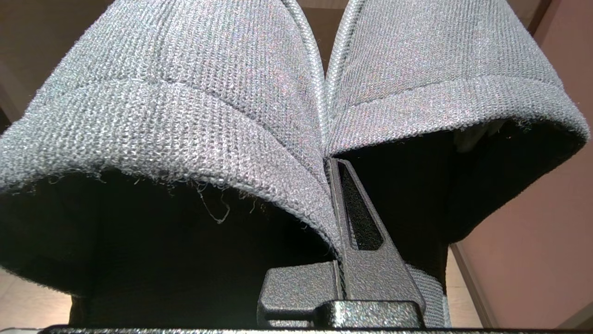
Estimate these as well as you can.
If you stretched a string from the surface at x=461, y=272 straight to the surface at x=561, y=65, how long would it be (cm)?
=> 53.5 cm.
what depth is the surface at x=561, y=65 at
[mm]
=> 573 mm.
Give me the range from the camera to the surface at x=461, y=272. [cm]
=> 79.7 cm.
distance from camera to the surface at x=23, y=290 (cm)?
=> 75.2 cm.
